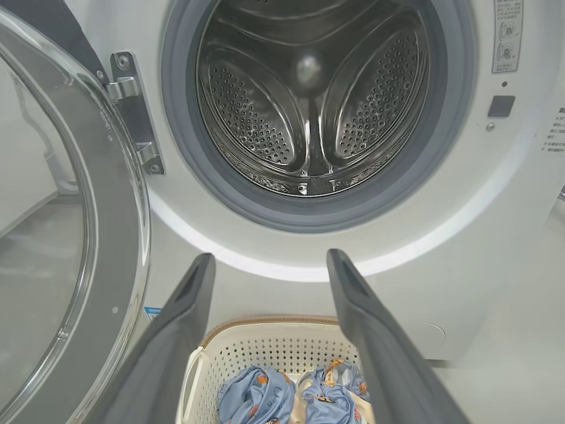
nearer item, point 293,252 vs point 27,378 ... Point 27,378
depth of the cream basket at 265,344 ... 481 millimetres
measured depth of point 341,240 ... 411 millimetres
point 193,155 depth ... 363 millimetres
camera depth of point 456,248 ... 383 millimetres
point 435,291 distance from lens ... 425 millimetres
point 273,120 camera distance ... 603 millimetres
